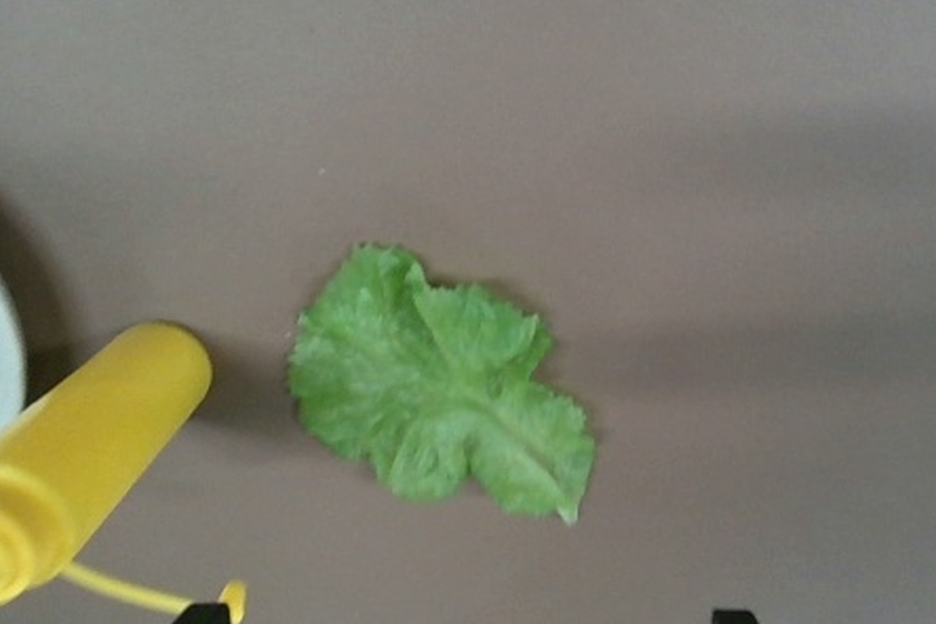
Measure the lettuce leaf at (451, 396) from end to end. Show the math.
Actual size ≈ 15.8 cm
Edges: (297, 323), (594, 464)
Size in pixels = √((594 − 297)² + (464 − 323)²) = 329 px
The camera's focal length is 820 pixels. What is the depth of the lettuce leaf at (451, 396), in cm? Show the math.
Distance from the camera = focal length × actual size ÷ size in pixels = 820 × 15.8 ÷ 329 = 39.4 cm
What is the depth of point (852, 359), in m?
0.396
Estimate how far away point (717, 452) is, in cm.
41.3
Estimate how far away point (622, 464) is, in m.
0.414
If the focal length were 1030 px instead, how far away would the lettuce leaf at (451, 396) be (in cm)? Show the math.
Distance from the camera = focal length × actual size ÷ size in pixels = 1030 × 15.8 ÷ 329 = 49.5 cm
